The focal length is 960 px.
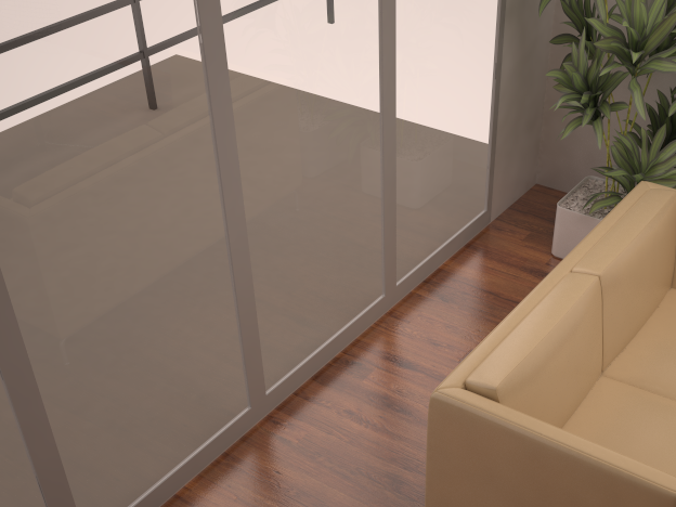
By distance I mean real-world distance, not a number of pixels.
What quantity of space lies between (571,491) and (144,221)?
1653mm

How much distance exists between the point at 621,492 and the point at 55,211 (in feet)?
6.23

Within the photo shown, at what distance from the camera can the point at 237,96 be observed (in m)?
3.48

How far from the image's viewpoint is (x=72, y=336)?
3.14 m

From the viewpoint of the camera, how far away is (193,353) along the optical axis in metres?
3.68

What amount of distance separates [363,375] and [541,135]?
215cm

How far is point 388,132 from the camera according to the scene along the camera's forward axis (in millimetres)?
4349

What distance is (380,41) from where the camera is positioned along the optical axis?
13.5 ft

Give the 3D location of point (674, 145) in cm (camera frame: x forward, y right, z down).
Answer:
(459, 161, -51)

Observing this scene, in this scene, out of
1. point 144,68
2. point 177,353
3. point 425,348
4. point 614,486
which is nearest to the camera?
point 614,486

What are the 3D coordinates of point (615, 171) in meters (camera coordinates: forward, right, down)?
(4.70, 1.36, -0.40)

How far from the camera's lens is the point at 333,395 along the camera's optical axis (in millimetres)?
4323

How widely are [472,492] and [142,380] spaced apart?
1253mm

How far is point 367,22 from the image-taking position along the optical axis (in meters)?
3.99

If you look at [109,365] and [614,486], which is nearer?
[614,486]

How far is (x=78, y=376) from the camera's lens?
3215 mm

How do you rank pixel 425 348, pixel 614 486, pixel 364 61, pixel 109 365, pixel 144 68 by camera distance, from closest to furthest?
1. pixel 614 486
2. pixel 144 68
3. pixel 109 365
4. pixel 364 61
5. pixel 425 348

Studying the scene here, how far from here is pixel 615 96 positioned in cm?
540

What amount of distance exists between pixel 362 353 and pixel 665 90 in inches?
87.3

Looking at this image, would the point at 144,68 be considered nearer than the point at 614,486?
No

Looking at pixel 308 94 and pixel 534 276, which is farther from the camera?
pixel 534 276

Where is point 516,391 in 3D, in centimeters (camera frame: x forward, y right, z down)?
(313, 59, 46)

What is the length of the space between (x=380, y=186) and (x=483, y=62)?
955 mm
